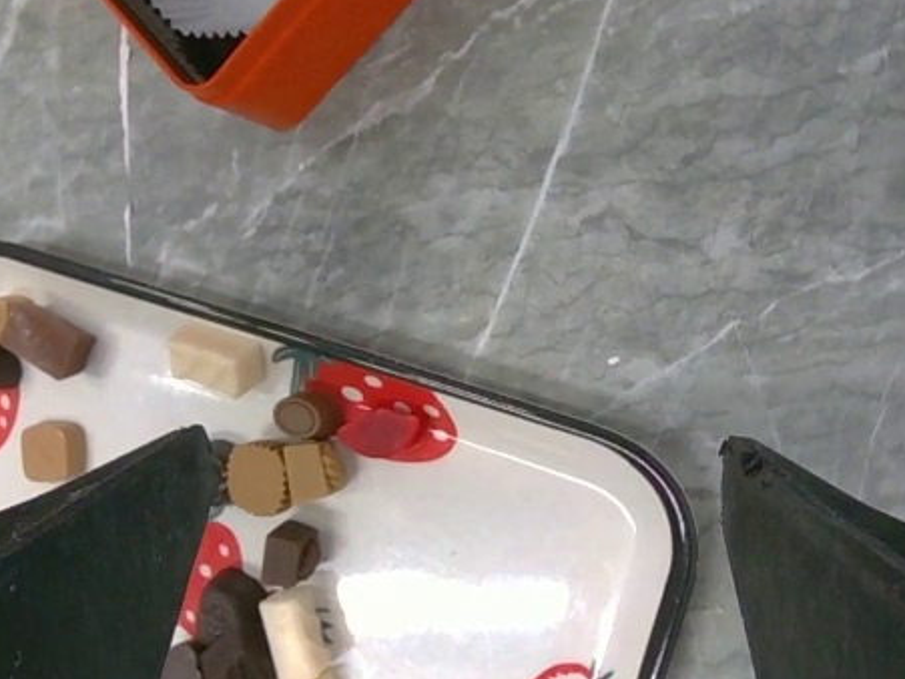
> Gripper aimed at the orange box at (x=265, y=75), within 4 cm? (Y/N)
N
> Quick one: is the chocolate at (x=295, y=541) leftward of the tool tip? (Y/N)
Y
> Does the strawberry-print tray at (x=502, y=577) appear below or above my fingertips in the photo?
below
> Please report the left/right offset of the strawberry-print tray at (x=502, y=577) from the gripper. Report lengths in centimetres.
right by 1.0 cm
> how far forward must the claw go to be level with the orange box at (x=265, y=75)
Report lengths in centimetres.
19.0 cm
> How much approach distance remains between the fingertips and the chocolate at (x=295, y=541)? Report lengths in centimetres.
7.8 cm
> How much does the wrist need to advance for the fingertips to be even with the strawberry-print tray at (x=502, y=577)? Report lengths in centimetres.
6.5 cm
